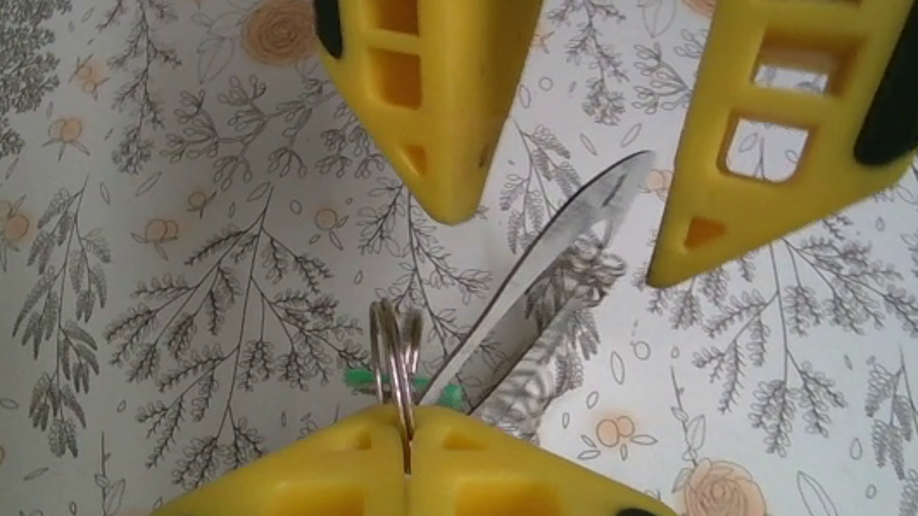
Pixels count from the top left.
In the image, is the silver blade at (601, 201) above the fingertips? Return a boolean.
True.

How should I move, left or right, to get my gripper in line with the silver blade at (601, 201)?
Measured against the claw, the silver blade at (601, 201) lies right.

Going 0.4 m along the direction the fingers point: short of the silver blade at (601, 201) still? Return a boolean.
false

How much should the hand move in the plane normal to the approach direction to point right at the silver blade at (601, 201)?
Aligning the claw with the silver blade at (601, 201) in the end effector's frame takes 0.079 m to the right and 0.046 m down.

